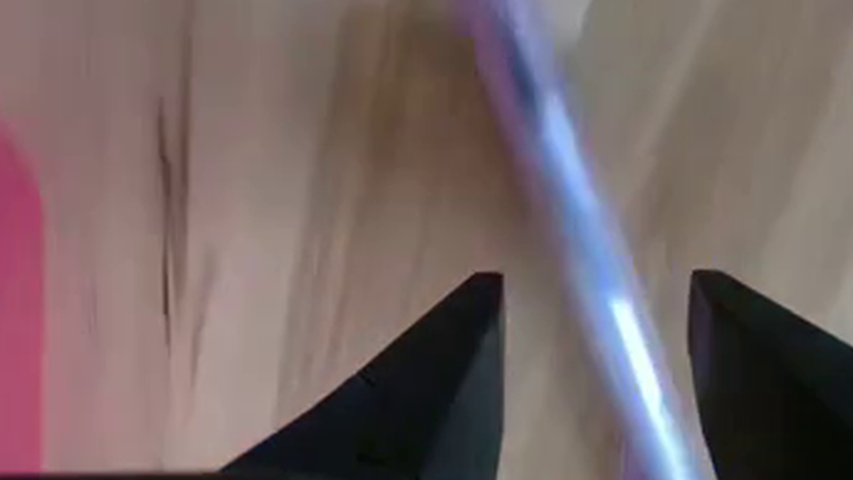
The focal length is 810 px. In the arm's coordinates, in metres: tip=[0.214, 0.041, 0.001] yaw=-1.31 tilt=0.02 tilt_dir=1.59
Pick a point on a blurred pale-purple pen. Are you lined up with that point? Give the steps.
Blurred pale-purple pen: at (564, 226)
Where the gripper would land: (602, 255)
Error right in the picture ≈ -0.006 m
Error up in the picture ≈ 0.006 m
Picture right, in the arm's axes = (cos(yaw), sin(yaw)) = (cos(-1.31), sin(-1.31)) = (0.258, -0.966)
Picture up, in the arm's axes = (-sin(yaw), cos(yaw)) = (0.966, 0.258)
Move = error right × picture right + error up × picture up = -0.006 × (0.258, -0.966) + 0.006 × (0.966, 0.258) = (0.004, 0.007) m
Goal = tip + move = (0.214, 0.041) + (0.004, 0.007) = (0.218, 0.048) m
Length of the move = √(0.004² + 0.007²) = 0.008 m
Lined up (within 0.02 m)? 0.008 < 0.02, so yes
